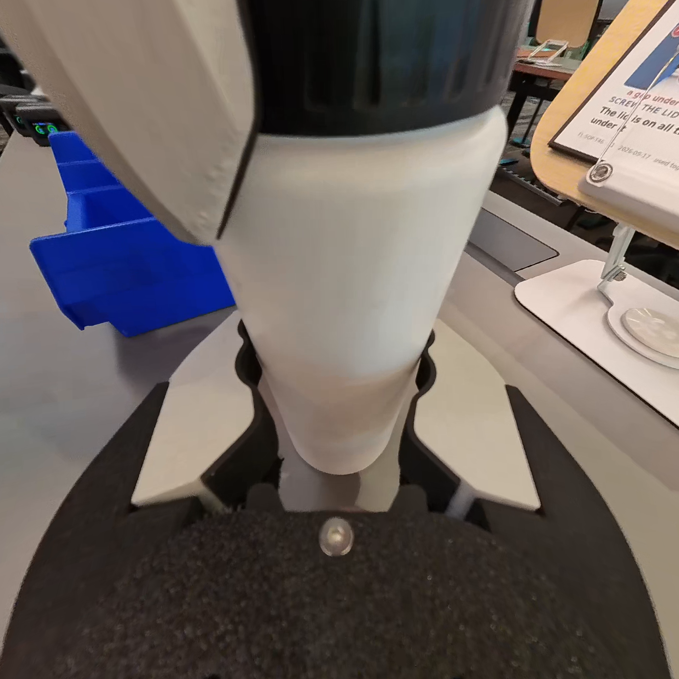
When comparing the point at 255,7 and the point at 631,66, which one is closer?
the point at 255,7

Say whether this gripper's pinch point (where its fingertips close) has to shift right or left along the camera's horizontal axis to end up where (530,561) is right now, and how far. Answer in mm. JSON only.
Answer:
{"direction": "right", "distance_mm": 34}

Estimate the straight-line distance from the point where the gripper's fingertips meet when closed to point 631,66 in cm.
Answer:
27.0

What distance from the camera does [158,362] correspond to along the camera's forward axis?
235 millimetres

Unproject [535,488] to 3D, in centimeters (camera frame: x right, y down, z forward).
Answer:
(4.2, 3.2, 6.0)

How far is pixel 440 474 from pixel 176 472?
0.059 meters

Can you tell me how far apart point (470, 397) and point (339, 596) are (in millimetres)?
59

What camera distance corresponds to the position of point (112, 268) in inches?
7.69

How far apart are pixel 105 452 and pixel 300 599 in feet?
0.182

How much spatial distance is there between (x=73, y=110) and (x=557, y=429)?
0.929 ft

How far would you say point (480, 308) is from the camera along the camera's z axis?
0.979 feet

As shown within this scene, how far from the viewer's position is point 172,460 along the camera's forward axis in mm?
65

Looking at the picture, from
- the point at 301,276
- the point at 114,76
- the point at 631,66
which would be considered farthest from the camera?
the point at 631,66

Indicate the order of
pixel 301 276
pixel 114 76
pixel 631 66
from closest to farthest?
pixel 114 76 < pixel 301 276 < pixel 631 66

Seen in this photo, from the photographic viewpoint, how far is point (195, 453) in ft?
0.217

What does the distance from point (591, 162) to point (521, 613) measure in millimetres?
283

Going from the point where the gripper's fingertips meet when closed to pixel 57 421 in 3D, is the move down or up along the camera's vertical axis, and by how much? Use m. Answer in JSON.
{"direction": "down", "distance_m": 0.068}

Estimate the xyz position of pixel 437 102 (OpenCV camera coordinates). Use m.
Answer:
(0.014, -0.033, 0.040)

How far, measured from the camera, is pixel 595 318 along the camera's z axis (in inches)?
11.47

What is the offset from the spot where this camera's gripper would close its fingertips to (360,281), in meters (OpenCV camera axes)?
(0.005, -0.001, -0.085)

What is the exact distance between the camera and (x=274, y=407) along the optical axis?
0.214 m

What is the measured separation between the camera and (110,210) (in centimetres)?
33.0

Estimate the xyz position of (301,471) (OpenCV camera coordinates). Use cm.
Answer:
(-2.5, 8.7, 18.6)

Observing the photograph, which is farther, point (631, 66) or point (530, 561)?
point (631, 66)

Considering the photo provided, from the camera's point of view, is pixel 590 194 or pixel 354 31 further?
pixel 590 194

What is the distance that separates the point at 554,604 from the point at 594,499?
0.028 meters

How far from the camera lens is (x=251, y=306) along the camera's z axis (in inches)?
2.87
